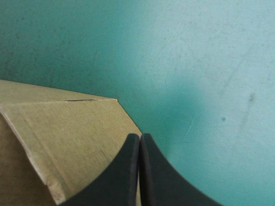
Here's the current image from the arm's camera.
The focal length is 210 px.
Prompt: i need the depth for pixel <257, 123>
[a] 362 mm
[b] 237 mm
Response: b

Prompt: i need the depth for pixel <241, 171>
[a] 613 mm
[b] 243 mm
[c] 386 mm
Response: b

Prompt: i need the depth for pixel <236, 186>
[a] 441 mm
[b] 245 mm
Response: b

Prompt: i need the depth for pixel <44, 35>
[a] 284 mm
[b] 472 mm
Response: a

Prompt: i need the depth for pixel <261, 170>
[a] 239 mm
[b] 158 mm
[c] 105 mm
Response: a

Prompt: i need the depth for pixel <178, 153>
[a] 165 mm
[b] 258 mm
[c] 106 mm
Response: b

